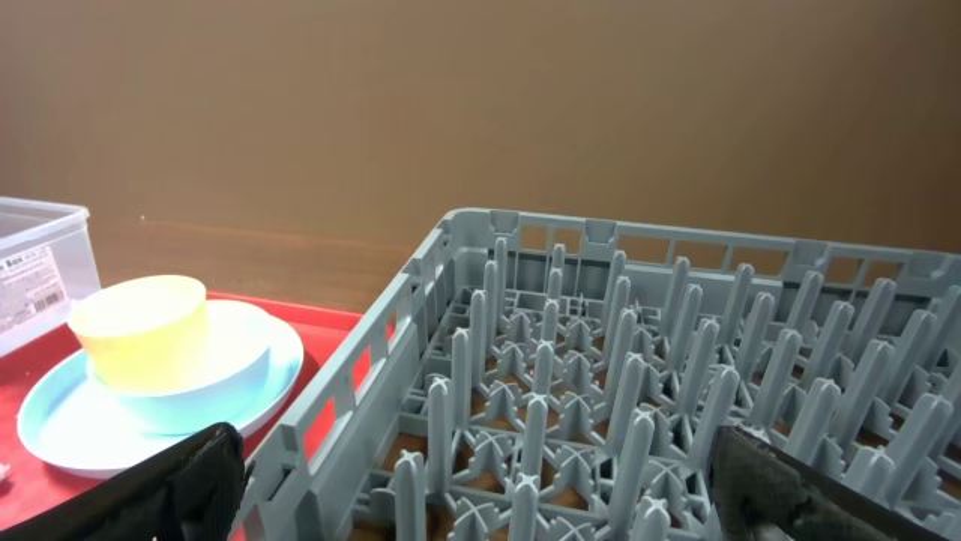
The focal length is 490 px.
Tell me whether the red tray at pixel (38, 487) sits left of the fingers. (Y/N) Y
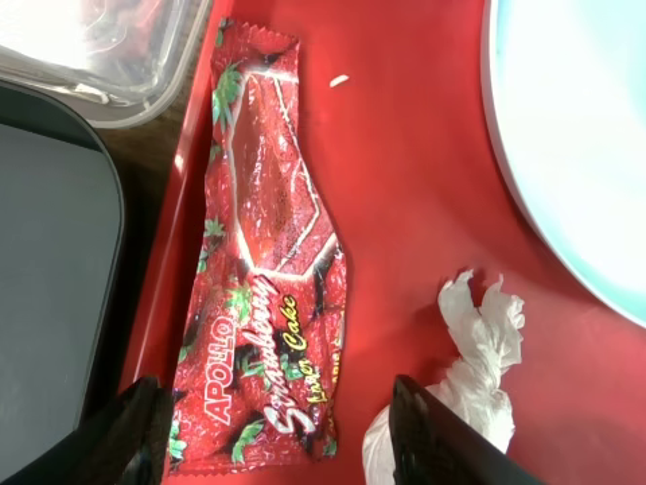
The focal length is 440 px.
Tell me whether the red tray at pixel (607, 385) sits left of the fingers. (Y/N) N
